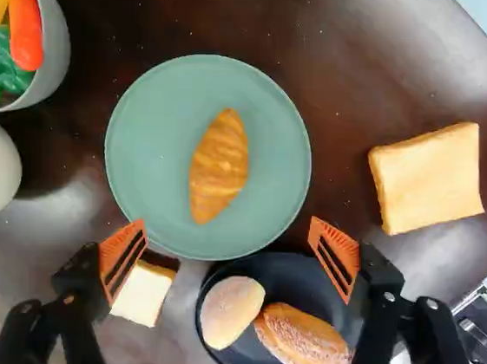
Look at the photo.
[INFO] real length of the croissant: 12 cm
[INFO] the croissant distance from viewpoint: 23 cm
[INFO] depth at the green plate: 26 cm
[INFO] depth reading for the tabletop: 22 cm
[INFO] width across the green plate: 26 cm
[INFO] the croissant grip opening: 7 cm
